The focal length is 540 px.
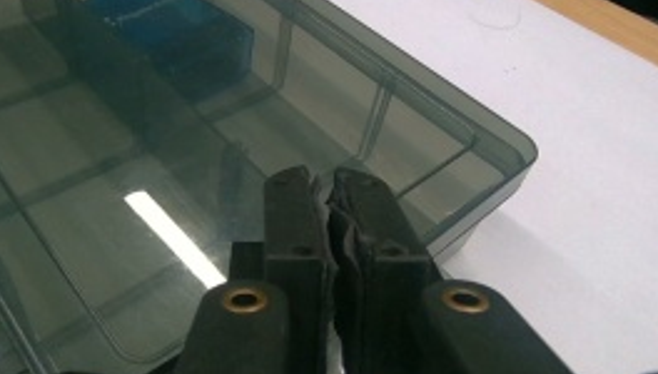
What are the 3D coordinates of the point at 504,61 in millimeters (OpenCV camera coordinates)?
(84, -61, 272)

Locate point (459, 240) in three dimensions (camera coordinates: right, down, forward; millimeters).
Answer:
(37, 15, 158)

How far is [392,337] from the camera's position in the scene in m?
0.079

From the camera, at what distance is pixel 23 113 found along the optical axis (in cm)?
18.6

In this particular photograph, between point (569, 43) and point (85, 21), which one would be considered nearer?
point (85, 21)

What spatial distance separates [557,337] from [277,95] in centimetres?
13.0

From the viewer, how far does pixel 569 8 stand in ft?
1.218

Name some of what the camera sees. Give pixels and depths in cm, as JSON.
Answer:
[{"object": "lid", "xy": [173, 23], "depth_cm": 20.6}, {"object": "box", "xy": [56, 168], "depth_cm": 17.2}]

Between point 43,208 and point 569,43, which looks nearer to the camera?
point 43,208

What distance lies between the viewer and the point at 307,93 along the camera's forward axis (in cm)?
20.9

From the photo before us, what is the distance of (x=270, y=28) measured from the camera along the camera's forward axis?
207 mm

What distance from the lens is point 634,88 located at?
0.276 m

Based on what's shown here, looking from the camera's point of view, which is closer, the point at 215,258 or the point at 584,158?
the point at 215,258

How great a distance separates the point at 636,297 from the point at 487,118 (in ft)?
0.274

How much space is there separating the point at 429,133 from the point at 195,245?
0.268 feet

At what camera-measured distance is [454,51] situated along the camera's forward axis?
27.1 centimetres

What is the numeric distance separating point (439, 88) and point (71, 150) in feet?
0.407

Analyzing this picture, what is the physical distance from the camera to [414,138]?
7.14 inches
